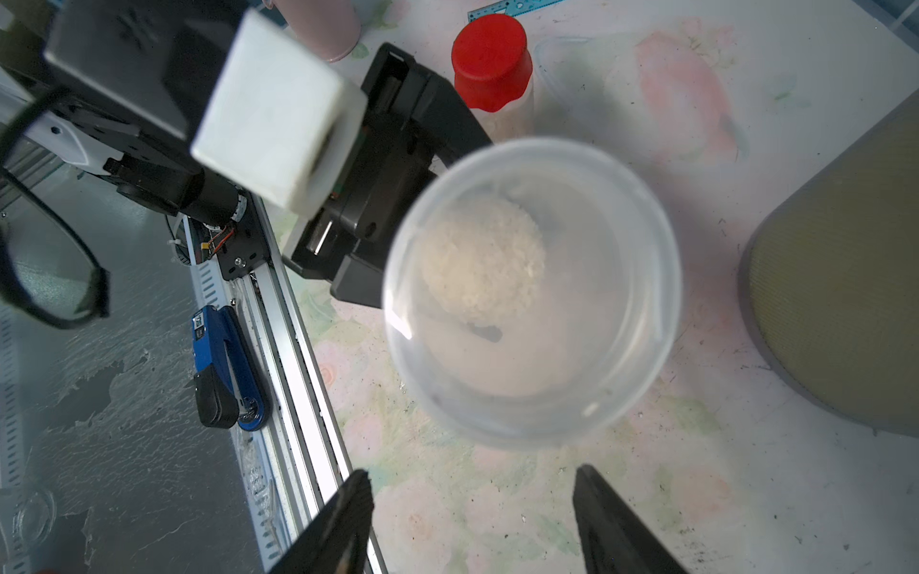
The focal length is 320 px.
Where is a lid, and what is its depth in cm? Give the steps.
Position in the image: (493, 64)
Edge pixels: (453, 67), (531, 58)
Apparent span = √((531 - 453)² + (67 - 58)²) = 79 px
True span ≈ 6.6 cm
Depth = focal length × true span / apparent span = 320 × 6.6 / 79 = 26.7 cm
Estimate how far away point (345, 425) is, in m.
0.372
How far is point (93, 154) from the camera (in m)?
0.297
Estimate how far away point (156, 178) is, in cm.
35.6
